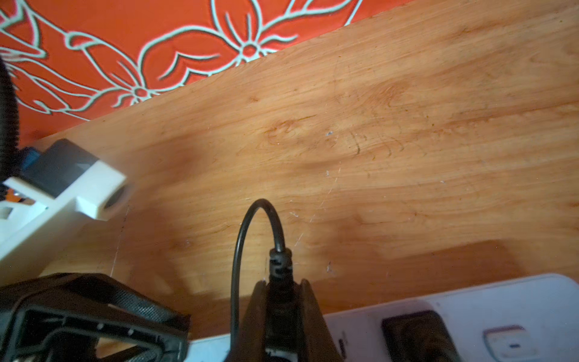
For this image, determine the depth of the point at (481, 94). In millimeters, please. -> 175 millimeters from the camera.
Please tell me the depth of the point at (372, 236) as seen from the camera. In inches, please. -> Roughly 5.9 inches from the viewpoint.
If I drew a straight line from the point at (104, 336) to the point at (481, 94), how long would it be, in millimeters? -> Roughly 319 millimeters in a straight line.
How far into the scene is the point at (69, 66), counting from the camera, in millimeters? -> It's roughly 358 millimeters from the lens.
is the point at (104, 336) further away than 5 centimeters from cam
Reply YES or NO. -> YES
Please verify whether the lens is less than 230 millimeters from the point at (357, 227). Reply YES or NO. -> YES
